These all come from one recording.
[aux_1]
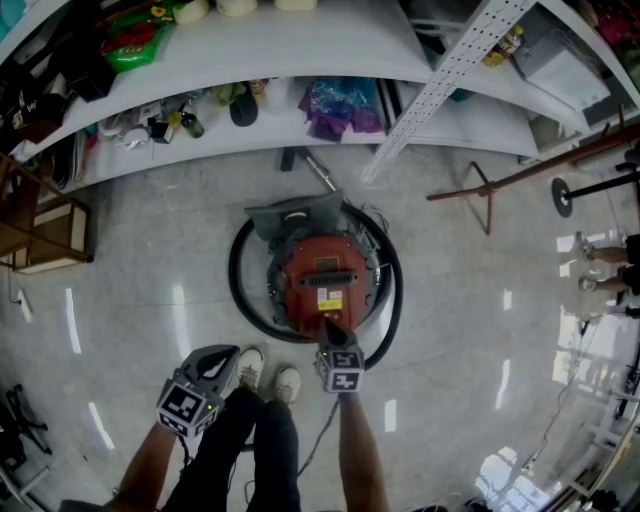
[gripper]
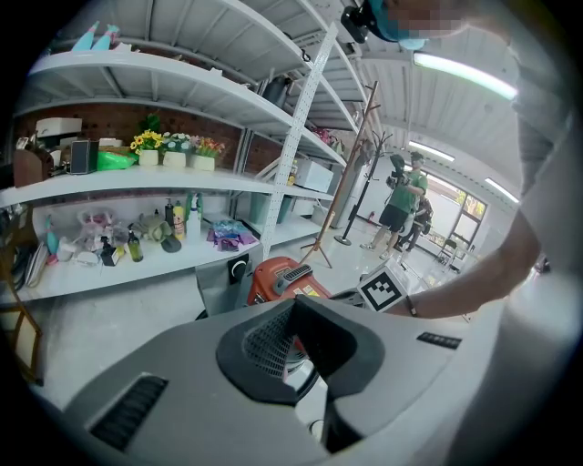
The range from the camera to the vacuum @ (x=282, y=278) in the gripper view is 0.34 meters.
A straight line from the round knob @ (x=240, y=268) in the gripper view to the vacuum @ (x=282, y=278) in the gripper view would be 0.19 meters long.
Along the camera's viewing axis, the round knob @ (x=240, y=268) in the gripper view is 0.44 meters out.
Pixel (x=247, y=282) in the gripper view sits 0.40 meters from the camera.
